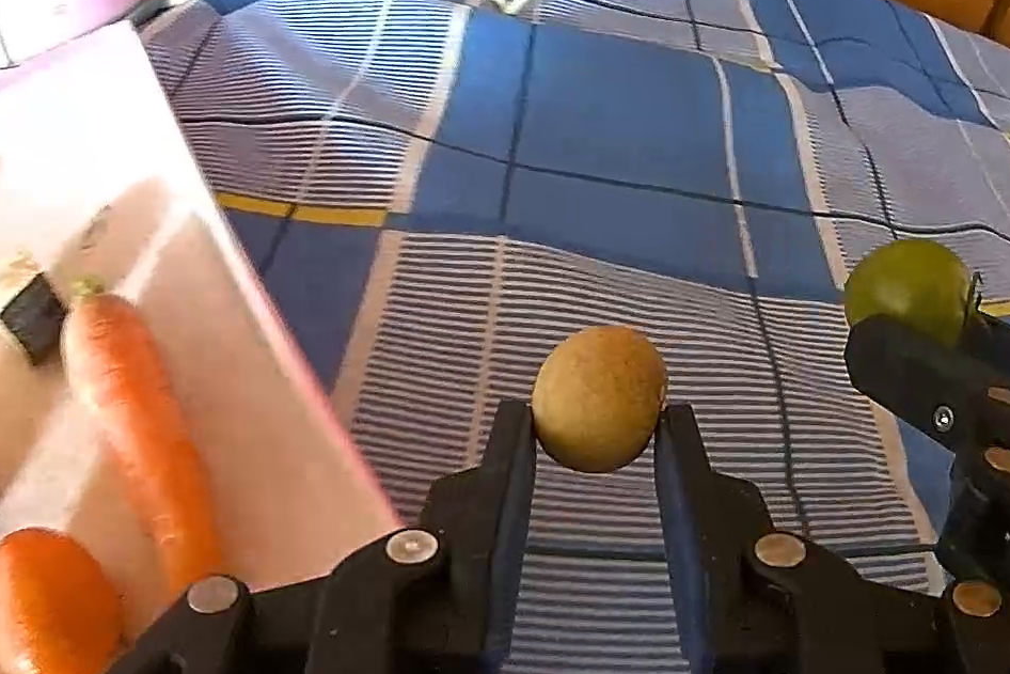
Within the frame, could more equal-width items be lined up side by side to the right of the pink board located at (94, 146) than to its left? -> yes
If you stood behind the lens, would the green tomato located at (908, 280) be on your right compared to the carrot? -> yes
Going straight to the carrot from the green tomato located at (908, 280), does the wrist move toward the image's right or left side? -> left
